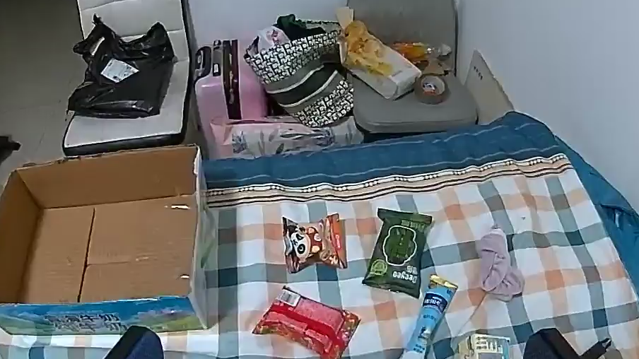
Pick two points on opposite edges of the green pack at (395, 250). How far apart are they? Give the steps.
True size: about 6.7 cm
Edges: (375, 246), (421, 256)
Size in the image = sqrt((421 - 375)^2 + (256 - 246)^2) = 47 px
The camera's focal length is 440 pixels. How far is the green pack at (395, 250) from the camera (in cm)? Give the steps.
Depth = focal length * true size / size in the image = 440 * 6.7 / 47 = 62.7 cm
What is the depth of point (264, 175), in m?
0.724
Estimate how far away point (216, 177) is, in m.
0.717
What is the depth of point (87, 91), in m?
1.218
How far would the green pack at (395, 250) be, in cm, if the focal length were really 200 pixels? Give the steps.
Depth = focal length * true size / size in the image = 200 * 6.7 / 47 = 28.5 cm
